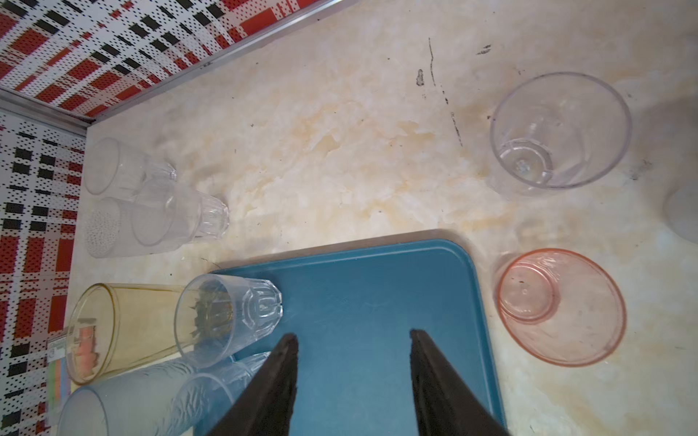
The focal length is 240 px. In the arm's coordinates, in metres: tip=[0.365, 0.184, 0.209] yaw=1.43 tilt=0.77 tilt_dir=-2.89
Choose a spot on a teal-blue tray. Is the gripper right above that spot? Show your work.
Teal-blue tray: at (357, 295)
Spot straight below the gripper: (413, 305)
Offset right in the image ≈ -0.065 m
Offset up in the image ≈ 0.008 m
Image right, in the arm's axes = (cos(yaw), sin(yaw)) = (cos(1.43), sin(1.43)) = (0.140, 0.990)
Image up, in the arm's axes = (-sin(yaw), cos(yaw)) = (-0.990, 0.140)
Move = offset right · image right + offset up · image up = -0.065 · (0.140, 0.990) + 0.008 · (-0.990, 0.140) = (-0.017, -0.063) m
New position = tip + move = (0.365, 0.184) + (-0.017, -0.063) = (0.348, 0.121) m
Distance to move = √((-0.017)² + (-0.063)²) = 0.065 m
Lined up (within 0.02 m)? 0.065 ≥ 0.02, so no
